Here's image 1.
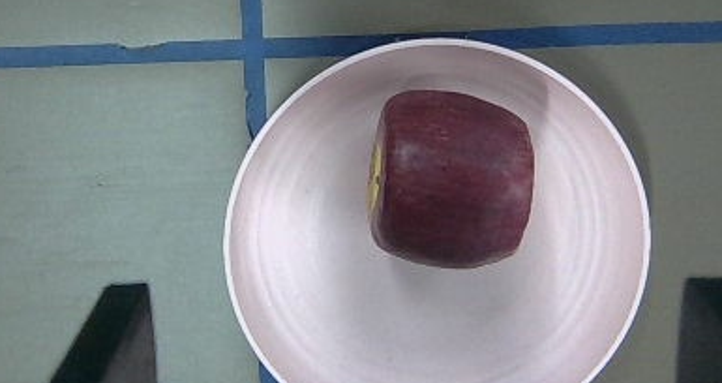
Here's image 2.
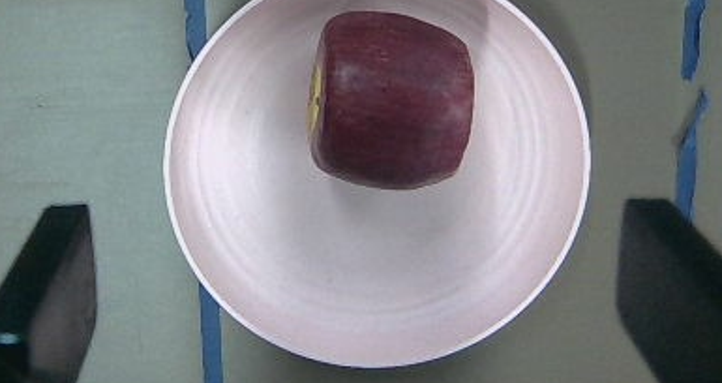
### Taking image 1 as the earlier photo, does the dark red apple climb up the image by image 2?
yes

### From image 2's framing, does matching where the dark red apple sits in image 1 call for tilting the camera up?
yes

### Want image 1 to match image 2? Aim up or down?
down

